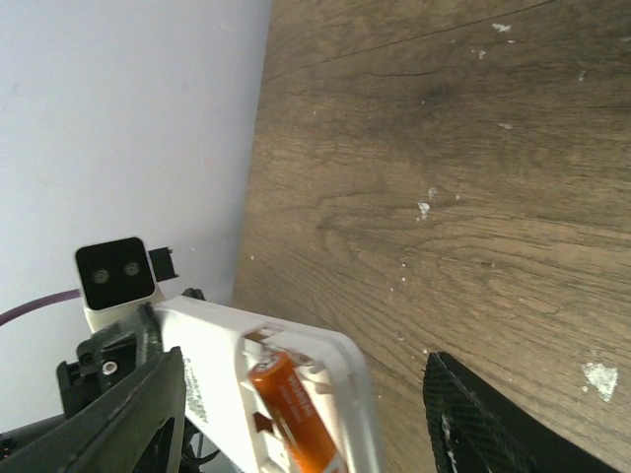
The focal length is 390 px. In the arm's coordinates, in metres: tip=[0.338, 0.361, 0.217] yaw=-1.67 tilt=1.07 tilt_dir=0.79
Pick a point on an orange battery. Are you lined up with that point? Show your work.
Orange battery: at (310, 443)
Going straight down, the gripper lands at: (622, 330)
Offset right in the image ≈ 0.009 m, ignoring height (the point only appears left of the landing spot because of the viewpoint)
Offset up in the image ≈ -0.011 m
Image right, in the arm's axes = (cos(yaw), sin(yaw)) = (cos(-1.67), sin(-1.67)) = (-0.099, -0.995)
Image up, in the arm's axes = (-sin(yaw), cos(yaw)) = (0.995, -0.099)
Move = offset right * image right + offset up * image up = 0.009 * (-0.099, -0.995) + (-0.011) * (0.995, -0.099) = (-0.012, -0.008) m
Target = tip + move = (0.338, 0.361) + (-0.012, -0.008) = (0.326, 0.353) m
Distance to move = sqrt((-0.012)^2 + (-0.008)^2) = 0.014 m
Lined up (within 0.02 m)? 0.014 < 0.02, so yes
